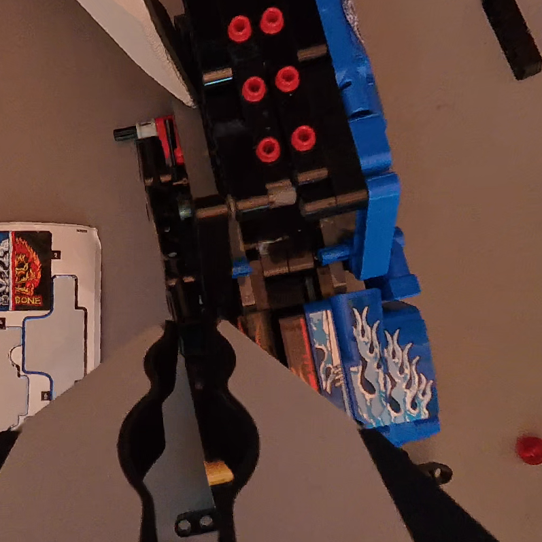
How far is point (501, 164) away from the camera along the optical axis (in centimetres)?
25.7

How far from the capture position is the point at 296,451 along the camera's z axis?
0.287 ft

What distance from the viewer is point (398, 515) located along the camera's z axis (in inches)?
3.04

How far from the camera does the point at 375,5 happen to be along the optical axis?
0.883 feet

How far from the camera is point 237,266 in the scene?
15.1 cm

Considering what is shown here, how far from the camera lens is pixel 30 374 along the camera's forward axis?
0.666ft

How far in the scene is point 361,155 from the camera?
148 mm

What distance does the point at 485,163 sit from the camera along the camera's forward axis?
25.6 cm

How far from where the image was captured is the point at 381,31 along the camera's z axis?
266 mm
